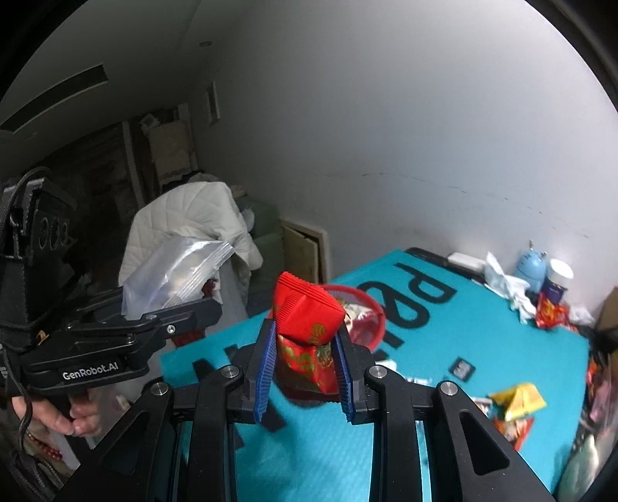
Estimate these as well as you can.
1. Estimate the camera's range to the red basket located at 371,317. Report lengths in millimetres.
About 327 mm
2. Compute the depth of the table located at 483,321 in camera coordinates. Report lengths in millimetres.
About 343 mm
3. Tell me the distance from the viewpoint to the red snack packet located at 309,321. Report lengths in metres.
About 0.107 m
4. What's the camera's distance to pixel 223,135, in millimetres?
About 1675 mm
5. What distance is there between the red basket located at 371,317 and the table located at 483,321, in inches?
About 9.5 in
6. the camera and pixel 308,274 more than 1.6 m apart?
Nope
